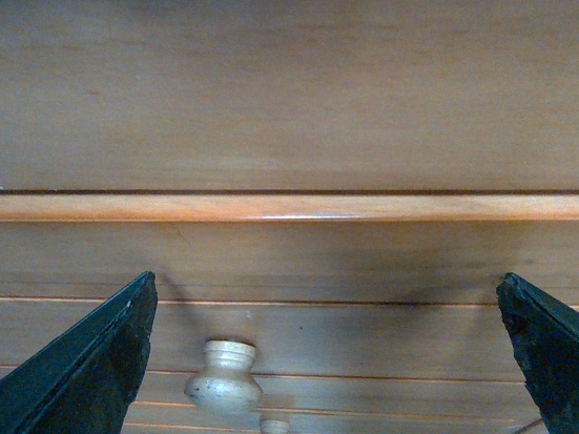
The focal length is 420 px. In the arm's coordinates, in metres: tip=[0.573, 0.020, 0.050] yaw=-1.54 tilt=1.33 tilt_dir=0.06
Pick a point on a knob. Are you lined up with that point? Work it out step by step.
Knob: pixel (225, 376)
Spot straight below the gripper: (320, 280)
Error right in the image ~ -0.031 m
Error up in the image ~ -0.006 m
Image right, in the arm's axes = (cos(yaw), sin(yaw)) = (cos(-1.54), sin(-1.54)) = (0.031, -1.000)
Image up, in the arm's axes = (-sin(yaw), cos(yaw)) = (1.000, 0.031)
Move = error right * image right + error up * image up = -0.031 * (0.031, -1.000) + (-0.006) * (1.000, 0.031) = (-0.007, 0.031) m
Target = tip + move = (0.573, 0.020) + (-0.007, 0.031) = (0.566, 0.051) m
Distance to move = sqrt((-0.007)**2 + 0.031**2) = 0.032 m
Lined up (within 0.02 m)? 0.032 >= 0.02, so no
